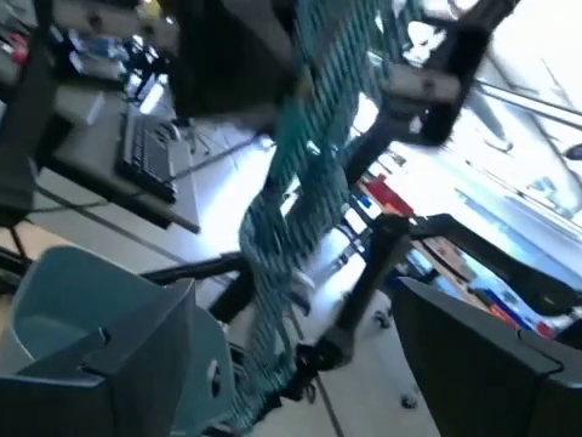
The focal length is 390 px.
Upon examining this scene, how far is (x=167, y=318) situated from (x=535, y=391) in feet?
0.214

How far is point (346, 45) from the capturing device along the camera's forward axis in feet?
0.479

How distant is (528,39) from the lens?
3998 mm

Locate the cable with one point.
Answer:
[308, 182]

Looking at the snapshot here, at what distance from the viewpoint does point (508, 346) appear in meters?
0.070

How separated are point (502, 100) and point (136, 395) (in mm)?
5169

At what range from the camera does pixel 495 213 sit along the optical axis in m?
4.573

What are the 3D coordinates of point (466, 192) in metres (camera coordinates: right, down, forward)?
(1.990, -0.297, 4.672)

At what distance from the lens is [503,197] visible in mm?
4559

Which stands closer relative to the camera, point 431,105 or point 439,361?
point 439,361

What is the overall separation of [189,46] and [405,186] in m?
4.595

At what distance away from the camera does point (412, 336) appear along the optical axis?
97 mm

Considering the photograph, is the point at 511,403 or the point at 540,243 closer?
the point at 511,403

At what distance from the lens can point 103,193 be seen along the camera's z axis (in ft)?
2.610

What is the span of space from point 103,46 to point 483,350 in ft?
0.610

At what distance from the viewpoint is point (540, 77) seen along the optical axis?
4135 mm

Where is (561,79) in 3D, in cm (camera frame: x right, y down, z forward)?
(262.5, -135.2, 404.8)

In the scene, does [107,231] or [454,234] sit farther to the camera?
[107,231]
